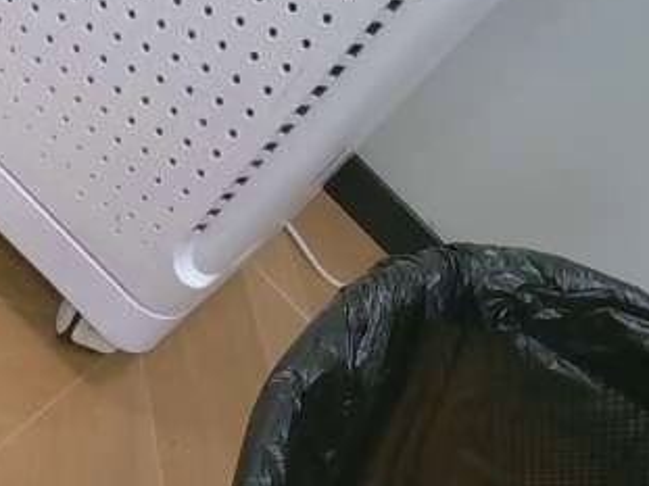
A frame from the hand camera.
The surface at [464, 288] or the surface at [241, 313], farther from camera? The surface at [241, 313]
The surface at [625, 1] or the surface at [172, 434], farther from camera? The surface at [625, 1]
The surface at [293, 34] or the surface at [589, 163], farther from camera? The surface at [589, 163]
